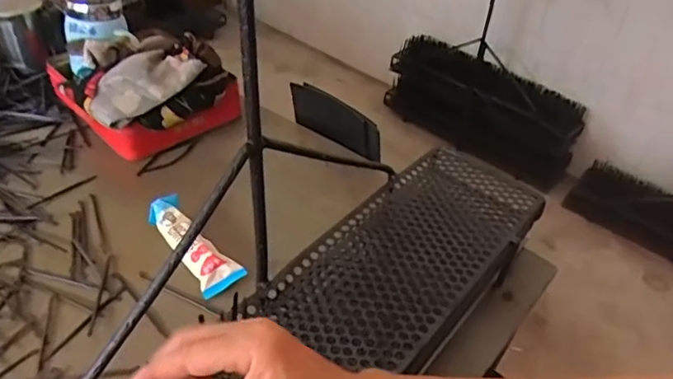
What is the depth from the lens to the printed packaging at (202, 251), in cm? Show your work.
Edges: (161, 196), (227, 288)
Real size parallel to the image plane ≈ 12.5 cm
Apparent size = √((227 − 161)² + (288 − 196)²) = 113 px
Focal length ≈ 540 px
Distance = focal length × real size ÷ apparent size = 540 × 12.5 ÷ 113 = 59.7 cm
